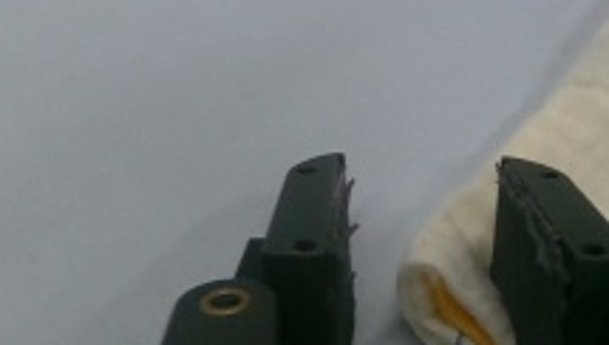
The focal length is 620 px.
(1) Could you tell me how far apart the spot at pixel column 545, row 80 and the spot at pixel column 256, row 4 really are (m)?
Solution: They're about 0.068 m apart.
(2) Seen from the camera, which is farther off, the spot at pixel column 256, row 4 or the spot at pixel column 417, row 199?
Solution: the spot at pixel column 256, row 4
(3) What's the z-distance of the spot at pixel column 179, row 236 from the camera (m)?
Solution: 0.115 m, roughly.
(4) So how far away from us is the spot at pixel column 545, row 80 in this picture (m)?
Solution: I'd estimate 0.135 m.
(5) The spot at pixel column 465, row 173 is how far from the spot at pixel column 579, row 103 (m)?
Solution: Best guess: 0.029 m.
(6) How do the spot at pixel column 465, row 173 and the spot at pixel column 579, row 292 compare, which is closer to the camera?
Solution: The spot at pixel column 579, row 292 is closer.
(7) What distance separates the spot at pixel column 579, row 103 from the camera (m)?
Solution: Roughly 0.123 m.
